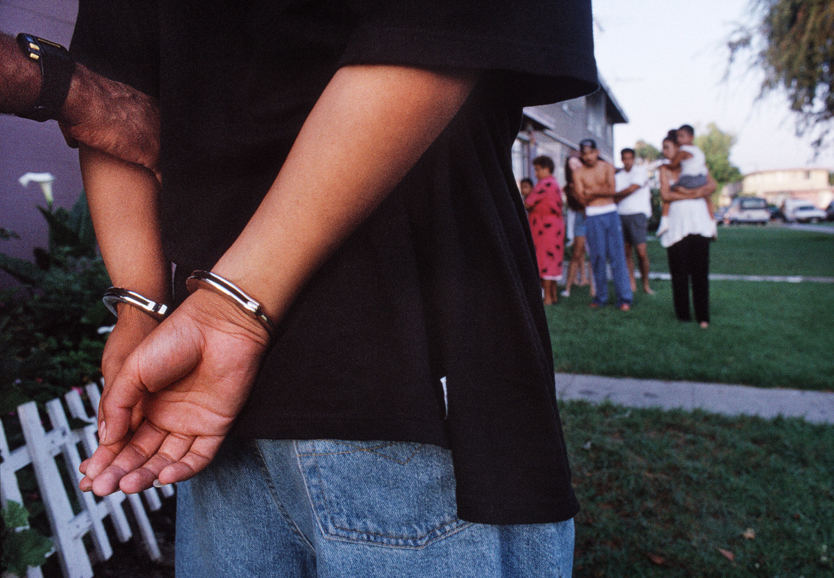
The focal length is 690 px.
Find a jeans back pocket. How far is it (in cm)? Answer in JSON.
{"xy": [380, 491], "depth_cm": 69.8}
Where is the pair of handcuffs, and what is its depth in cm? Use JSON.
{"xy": [192, 286], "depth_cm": 72.4}
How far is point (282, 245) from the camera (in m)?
0.665
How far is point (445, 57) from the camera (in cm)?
61.7
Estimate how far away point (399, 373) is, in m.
0.699
